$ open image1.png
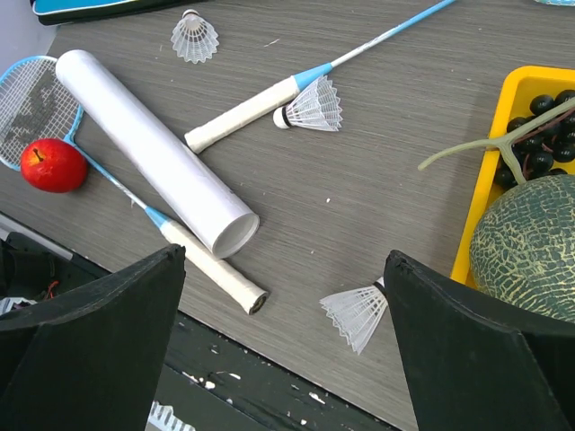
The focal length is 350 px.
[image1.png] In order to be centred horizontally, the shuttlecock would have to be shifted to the right.
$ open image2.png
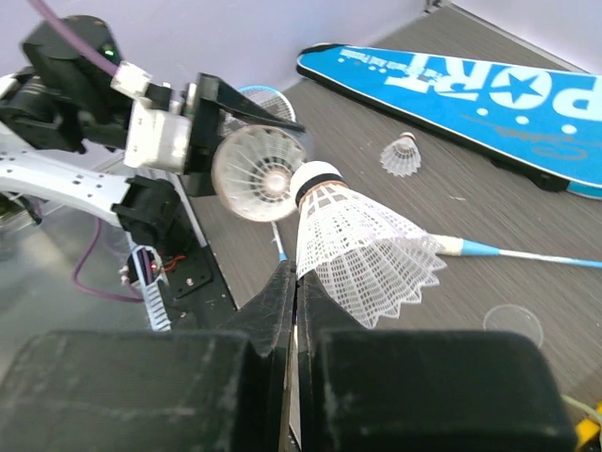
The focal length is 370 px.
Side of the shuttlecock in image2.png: right.
